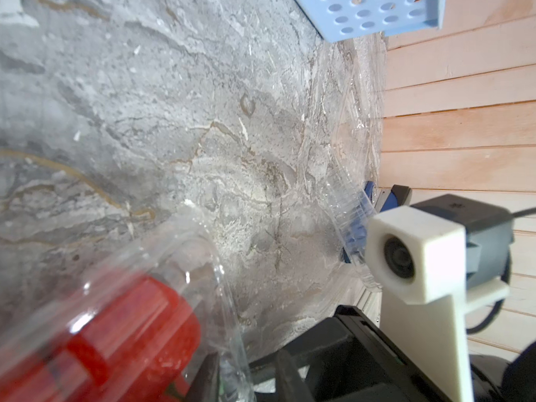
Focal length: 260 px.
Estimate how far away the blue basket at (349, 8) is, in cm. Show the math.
True size ≈ 8.7 cm
Opposite edges: (303, 10), (443, 10)
Apparent size = 443 - 303 = 140 px
Distance from the camera = focal length · true size / apparent size = 260 · 8.7 / 140 = 16.2 cm
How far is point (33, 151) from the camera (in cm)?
7.3
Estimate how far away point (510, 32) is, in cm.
41.0
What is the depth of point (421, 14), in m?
0.17
